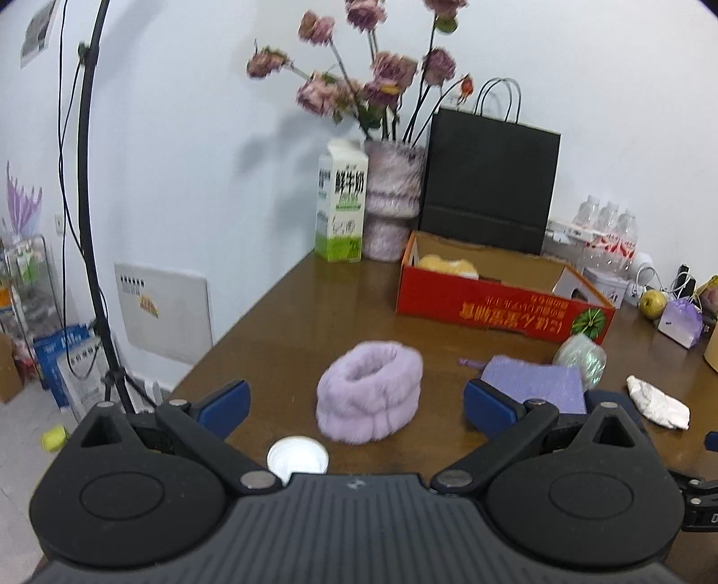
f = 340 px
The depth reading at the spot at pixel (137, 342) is 1.056 meters.
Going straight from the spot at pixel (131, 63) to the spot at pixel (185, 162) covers 0.444 meters.
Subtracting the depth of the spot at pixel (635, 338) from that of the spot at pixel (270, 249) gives 0.376 meters.
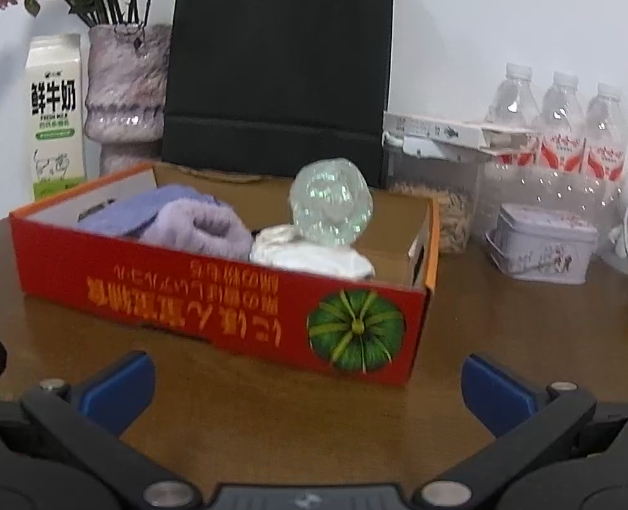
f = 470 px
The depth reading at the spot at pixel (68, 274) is 0.323 meters.
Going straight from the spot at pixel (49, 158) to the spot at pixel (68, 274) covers 0.273 meters.
